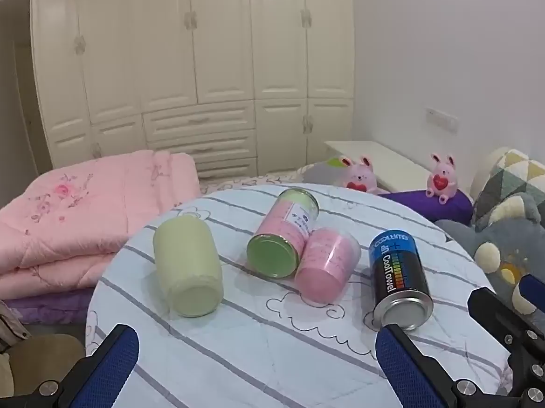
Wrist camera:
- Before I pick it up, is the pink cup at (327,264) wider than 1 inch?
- yes
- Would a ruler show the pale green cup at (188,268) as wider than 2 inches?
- yes
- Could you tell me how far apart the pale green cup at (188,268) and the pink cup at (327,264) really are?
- Looks like 5.8 inches.
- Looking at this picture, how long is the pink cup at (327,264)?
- Roughly 3.4 inches at its longest.
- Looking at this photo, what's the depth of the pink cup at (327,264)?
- Its depth is about 11.8 inches.
